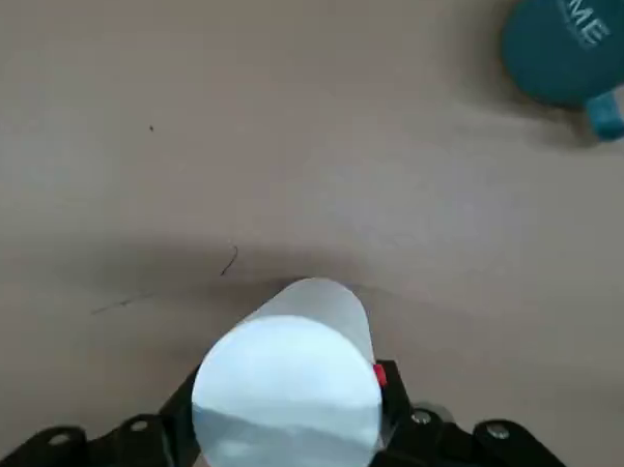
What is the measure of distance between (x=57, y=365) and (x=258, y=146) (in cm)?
18.7

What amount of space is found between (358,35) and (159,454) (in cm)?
24.1

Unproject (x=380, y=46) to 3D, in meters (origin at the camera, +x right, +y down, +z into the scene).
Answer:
(0.043, -0.116, 0.246)

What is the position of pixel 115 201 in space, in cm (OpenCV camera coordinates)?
(-12.3, -2.0, 25.3)

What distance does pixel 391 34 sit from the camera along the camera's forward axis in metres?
0.245

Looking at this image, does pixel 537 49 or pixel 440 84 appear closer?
pixel 537 49

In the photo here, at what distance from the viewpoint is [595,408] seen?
9.48 inches

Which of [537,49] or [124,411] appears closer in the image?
[537,49]

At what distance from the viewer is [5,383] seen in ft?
0.839

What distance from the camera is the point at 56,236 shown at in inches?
10.01

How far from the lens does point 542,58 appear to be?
8.29 inches

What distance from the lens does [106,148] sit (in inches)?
9.96

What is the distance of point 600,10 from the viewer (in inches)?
6.49

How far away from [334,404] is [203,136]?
188 mm

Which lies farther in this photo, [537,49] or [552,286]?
[552,286]

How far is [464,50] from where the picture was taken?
0.799 ft

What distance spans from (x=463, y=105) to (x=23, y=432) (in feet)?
1.125

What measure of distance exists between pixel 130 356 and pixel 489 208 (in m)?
0.242

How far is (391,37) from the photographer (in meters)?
0.245

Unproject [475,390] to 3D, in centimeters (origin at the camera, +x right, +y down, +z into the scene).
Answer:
(10.1, 9.7, 24.4)

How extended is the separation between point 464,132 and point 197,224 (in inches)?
6.87
